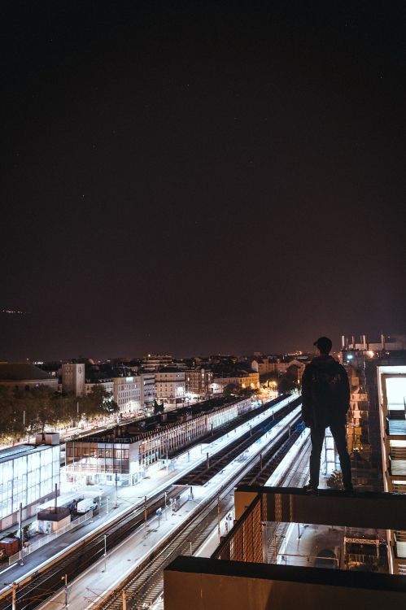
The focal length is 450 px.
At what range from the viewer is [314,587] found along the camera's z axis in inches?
106

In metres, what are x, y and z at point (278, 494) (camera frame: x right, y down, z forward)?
(0.84, 2.11, 5.00)

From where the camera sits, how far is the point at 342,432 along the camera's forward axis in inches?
205

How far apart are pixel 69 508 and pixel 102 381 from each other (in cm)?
5027

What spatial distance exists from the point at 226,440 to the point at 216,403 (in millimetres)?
12951

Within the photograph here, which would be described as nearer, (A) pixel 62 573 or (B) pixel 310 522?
(B) pixel 310 522

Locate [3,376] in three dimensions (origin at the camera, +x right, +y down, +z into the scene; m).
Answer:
(-29.75, 10.75, 67.19)

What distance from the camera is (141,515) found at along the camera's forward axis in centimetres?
2538

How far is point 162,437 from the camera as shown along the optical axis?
124 feet

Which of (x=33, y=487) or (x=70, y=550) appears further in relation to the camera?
(x=33, y=487)

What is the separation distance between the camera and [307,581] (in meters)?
2.70

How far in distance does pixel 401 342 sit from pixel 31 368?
178 ft

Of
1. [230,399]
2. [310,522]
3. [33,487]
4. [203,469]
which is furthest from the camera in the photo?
[230,399]

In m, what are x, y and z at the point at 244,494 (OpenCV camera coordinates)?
(0.46, 2.12, 5.04)

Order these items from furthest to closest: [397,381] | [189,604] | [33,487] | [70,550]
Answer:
[33,487] > [70,550] > [397,381] > [189,604]

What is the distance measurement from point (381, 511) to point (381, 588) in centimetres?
245

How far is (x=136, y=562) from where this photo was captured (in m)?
19.0

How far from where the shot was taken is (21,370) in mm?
69188

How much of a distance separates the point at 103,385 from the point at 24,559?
53.1m

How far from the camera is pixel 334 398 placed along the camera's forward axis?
204 inches

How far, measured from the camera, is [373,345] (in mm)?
57781

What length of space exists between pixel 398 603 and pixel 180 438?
40.8m

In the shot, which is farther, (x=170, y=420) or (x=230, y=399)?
(x=230, y=399)
